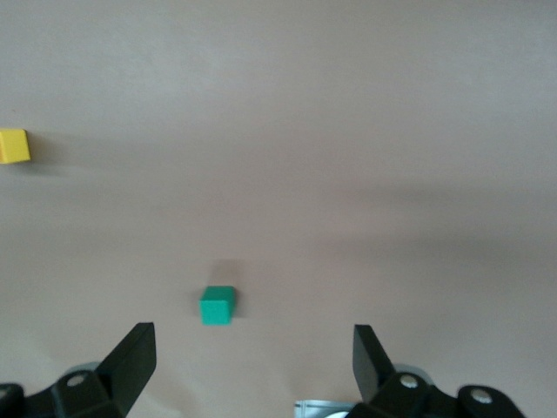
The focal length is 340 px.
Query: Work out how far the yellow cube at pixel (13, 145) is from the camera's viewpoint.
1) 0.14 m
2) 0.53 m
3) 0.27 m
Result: 2) 0.53 m
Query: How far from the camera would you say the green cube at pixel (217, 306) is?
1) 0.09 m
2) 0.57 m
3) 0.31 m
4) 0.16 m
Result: 2) 0.57 m
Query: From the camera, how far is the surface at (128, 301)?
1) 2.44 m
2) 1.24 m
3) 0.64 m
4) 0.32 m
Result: 3) 0.64 m
